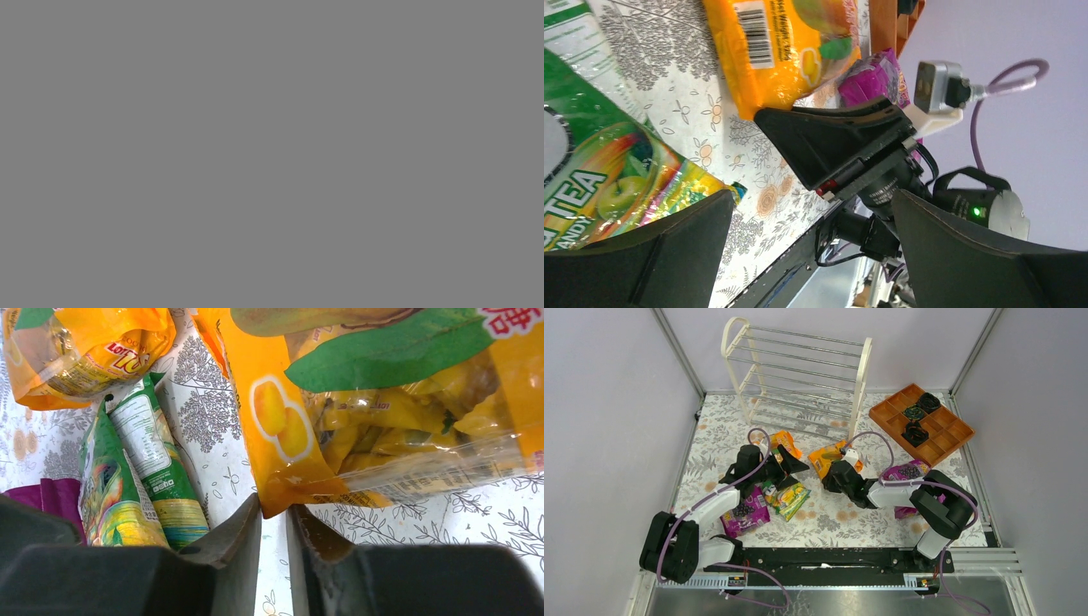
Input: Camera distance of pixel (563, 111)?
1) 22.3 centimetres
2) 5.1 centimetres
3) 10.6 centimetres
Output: 3
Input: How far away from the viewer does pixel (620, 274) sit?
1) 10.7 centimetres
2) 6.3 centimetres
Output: 2
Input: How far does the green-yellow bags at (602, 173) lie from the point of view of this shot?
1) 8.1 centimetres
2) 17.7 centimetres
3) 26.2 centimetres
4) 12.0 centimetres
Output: 4
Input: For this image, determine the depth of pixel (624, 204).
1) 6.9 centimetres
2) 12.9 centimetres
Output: 2
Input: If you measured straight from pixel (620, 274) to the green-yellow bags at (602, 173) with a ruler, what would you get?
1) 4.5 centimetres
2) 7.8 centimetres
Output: 2
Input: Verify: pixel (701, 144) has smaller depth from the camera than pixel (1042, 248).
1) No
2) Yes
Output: 1
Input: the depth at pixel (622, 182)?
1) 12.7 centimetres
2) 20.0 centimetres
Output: 1
